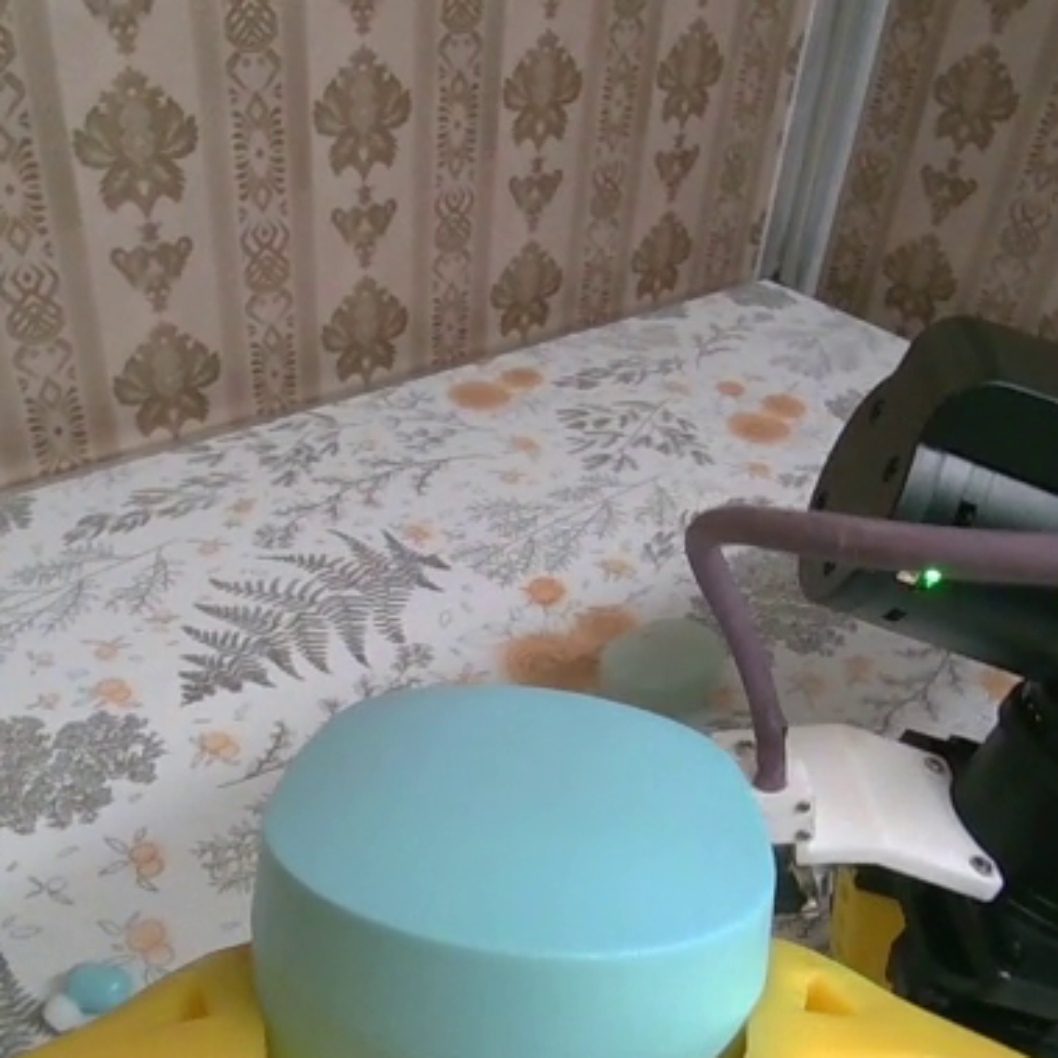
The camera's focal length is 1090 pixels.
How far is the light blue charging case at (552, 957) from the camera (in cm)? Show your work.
True span: about 3.5 cm
Opposite edges: (254, 957), (767, 957)
Span in the image = 767 - 254 = 513 px
Distance from the camera = focal length * true span / span in the image = 1090 * 3.5 / 513 = 7.4 cm
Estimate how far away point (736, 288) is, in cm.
89.0
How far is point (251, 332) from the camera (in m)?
0.67
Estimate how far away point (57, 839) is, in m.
0.41
